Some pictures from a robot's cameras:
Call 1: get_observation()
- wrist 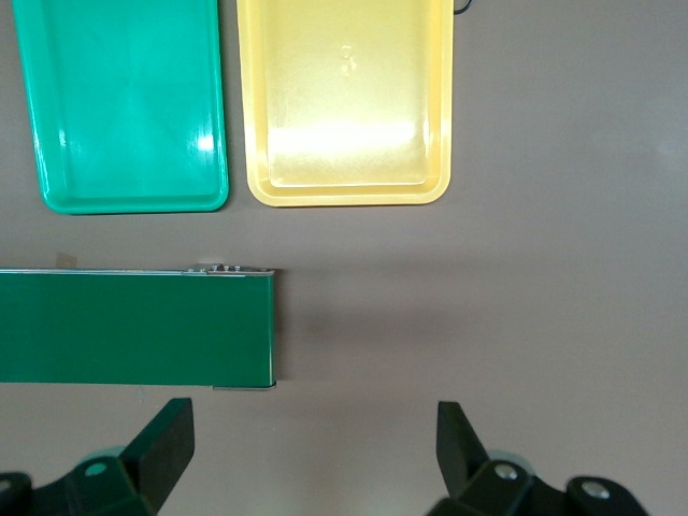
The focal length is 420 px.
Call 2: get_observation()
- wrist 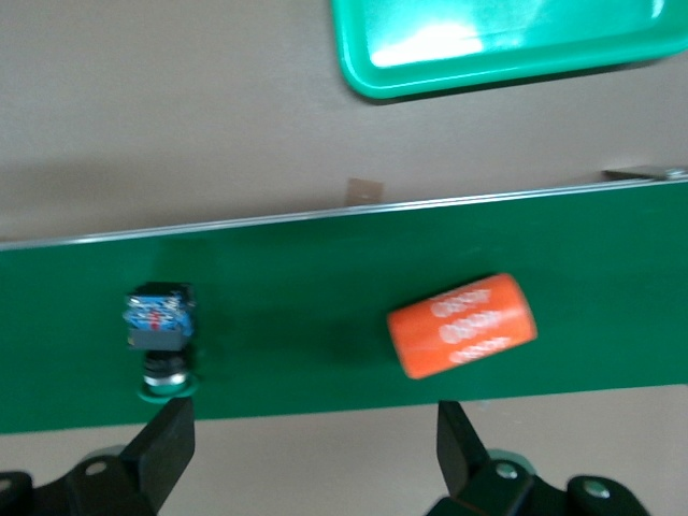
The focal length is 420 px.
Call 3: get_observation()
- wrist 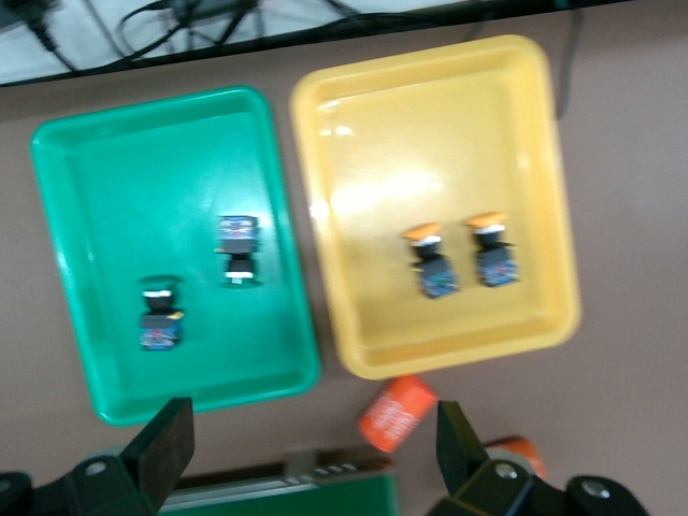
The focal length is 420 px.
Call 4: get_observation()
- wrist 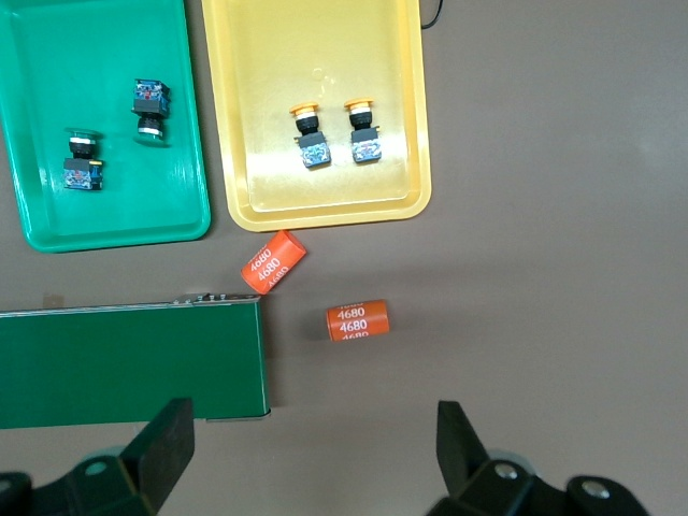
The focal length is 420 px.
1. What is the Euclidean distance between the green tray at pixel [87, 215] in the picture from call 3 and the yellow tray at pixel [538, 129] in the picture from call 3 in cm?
The vector from the green tray at pixel [87, 215] in the picture from call 3 to the yellow tray at pixel [538, 129] in the picture from call 3 has a length of 50.3 centimetres.
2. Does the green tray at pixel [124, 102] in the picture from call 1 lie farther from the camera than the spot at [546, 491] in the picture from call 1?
Yes.
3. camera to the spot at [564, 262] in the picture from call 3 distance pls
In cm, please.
The spot at [564, 262] in the picture from call 3 lies at roughly 45.1 centimetres from the camera.
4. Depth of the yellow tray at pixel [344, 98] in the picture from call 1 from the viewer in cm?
Looking through the camera, the yellow tray at pixel [344, 98] in the picture from call 1 is about 54.7 centimetres away.
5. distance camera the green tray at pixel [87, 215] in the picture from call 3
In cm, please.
From where the picture was taken, the green tray at pixel [87, 215] in the picture from call 3 is about 46.2 centimetres away.
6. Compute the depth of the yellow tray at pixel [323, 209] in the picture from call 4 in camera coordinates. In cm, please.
The photo places the yellow tray at pixel [323, 209] in the picture from call 4 at a depth of 56.2 centimetres.
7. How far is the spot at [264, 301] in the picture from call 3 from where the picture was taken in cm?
The photo places the spot at [264, 301] in the picture from call 3 at a depth of 47.3 centimetres.
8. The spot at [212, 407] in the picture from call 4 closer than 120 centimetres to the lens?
Yes.
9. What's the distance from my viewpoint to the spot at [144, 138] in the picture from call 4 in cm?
The spot at [144, 138] in the picture from call 4 lies at roughly 52.9 centimetres from the camera.
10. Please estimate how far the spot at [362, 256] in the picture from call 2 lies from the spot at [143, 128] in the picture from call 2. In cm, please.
Measured in 3D, the distance from the spot at [362, 256] in the picture from call 2 to the spot at [143, 128] in the picture from call 2 is 20.4 centimetres.
